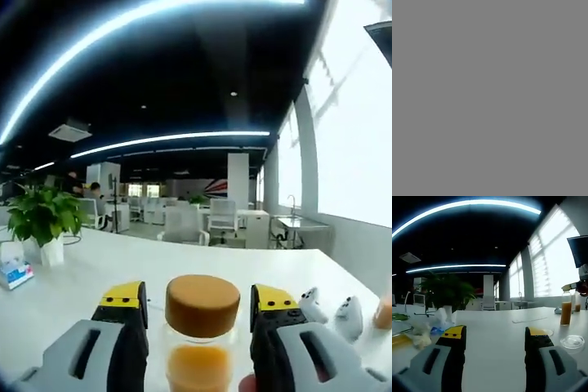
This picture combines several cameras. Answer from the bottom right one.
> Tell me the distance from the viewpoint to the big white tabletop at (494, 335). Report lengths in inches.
14.5 in
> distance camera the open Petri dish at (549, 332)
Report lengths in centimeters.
29.9 cm
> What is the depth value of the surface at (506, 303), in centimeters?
306.5 cm
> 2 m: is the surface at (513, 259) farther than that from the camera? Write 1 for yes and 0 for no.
1
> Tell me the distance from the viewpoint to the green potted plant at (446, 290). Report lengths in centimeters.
39.3 cm
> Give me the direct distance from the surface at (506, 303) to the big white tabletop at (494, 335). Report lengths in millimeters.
2763 mm
